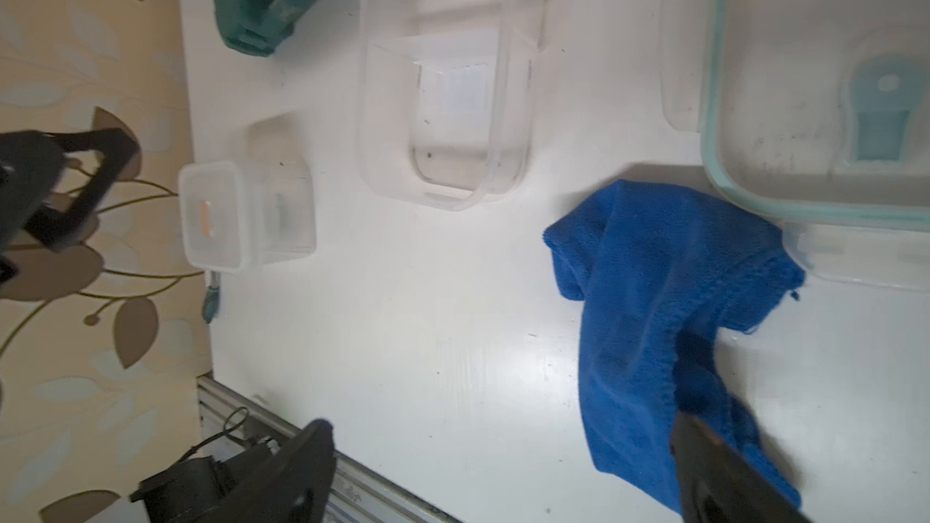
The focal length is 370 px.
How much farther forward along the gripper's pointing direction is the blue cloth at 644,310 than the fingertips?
Still 9.6 cm.
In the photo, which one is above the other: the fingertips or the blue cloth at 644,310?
In the photo, the blue cloth at 644,310 is above the fingertips.
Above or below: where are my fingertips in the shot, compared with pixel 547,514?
The fingertips appear above pixel 547,514 in the shot.
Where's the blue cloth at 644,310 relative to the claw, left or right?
Going by the photo, right.
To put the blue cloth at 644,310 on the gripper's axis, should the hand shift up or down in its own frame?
Go down.
